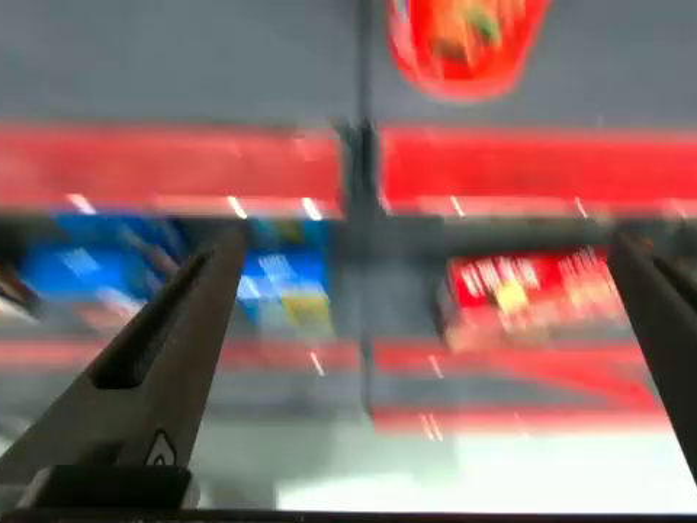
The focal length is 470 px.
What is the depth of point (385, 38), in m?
0.236
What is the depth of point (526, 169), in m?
0.224
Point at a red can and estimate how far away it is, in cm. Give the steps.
Location: (463, 35)
Endpoints: (391, 50), (530, 50)
Size in the image = 530 - 391 = 139 px
Physical size: about 6.2 cm
Distance from the camera = focal length * physical size / size in the image = 470 * 6.2 / 139 = 21.0 cm
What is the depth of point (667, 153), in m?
0.222
